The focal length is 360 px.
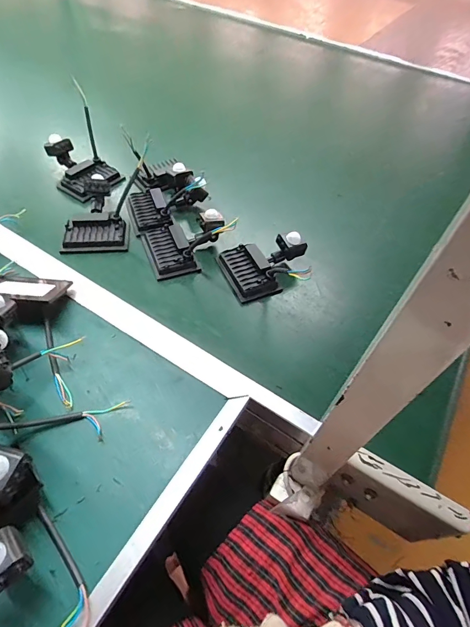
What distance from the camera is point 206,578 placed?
44.8 centimetres

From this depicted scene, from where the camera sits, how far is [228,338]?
52.2cm

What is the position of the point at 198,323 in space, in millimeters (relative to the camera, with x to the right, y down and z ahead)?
(-53, 14, 532)

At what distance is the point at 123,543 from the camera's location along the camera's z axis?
0.350 m

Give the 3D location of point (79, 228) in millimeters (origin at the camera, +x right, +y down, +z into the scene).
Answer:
(-258, -142, 601)

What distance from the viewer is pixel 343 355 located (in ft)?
1.686

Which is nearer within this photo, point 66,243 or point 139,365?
point 139,365

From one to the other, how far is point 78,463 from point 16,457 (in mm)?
80

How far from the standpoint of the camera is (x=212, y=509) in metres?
0.526

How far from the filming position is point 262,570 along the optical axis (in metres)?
0.427

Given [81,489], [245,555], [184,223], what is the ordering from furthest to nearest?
[184,223]
[245,555]
[81,489]

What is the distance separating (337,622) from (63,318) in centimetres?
45.6

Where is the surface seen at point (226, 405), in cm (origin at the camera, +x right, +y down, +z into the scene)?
(-1.0, 11.3, 44.1)

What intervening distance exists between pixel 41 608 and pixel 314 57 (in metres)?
1.695

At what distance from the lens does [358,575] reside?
42.8 cm

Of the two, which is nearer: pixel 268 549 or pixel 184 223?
pixel 268 549

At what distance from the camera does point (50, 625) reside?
0.312m

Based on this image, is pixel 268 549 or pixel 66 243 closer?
pixel 268 549

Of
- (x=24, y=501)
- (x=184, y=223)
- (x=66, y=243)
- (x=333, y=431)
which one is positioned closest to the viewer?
(x=24, y=501)

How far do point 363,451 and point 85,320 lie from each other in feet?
1.314

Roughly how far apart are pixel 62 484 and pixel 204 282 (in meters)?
0.335

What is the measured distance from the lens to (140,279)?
1.885 feet
